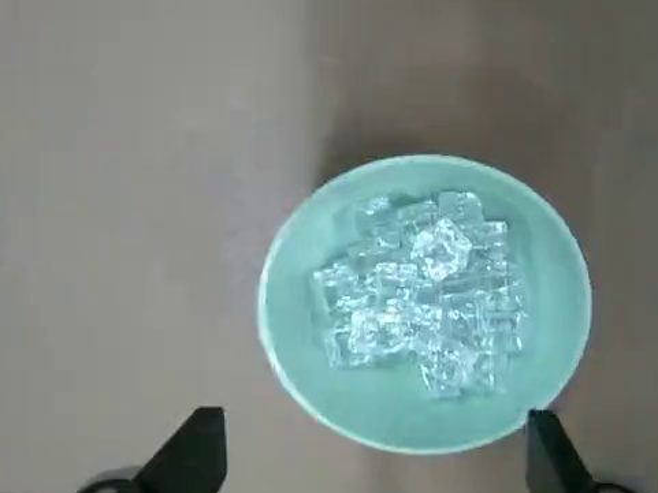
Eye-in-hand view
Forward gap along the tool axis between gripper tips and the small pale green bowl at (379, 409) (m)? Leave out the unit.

0.090

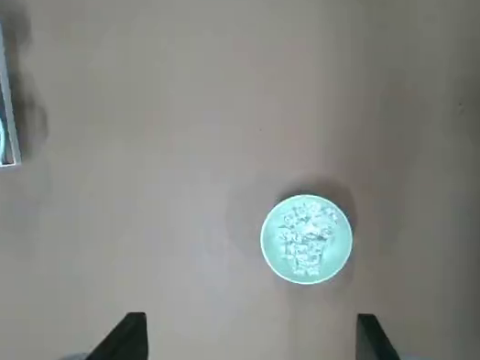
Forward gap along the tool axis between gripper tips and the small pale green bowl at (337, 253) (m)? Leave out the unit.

0.396

